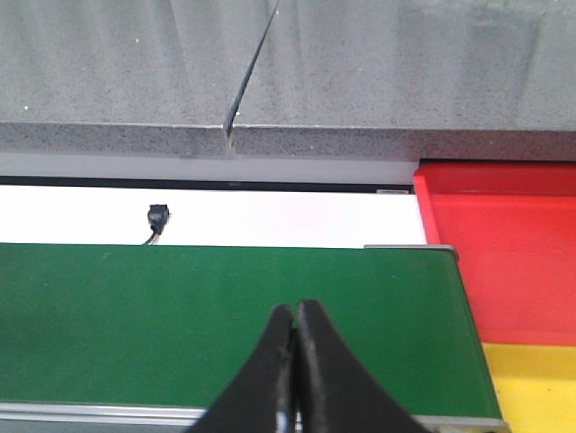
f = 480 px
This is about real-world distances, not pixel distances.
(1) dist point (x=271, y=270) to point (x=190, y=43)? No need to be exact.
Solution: 49 cm.
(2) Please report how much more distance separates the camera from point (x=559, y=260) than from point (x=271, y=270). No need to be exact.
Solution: 10 cm.
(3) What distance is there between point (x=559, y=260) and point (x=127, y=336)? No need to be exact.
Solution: 42 cm.
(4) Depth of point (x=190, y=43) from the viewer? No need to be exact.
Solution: 75 cm.
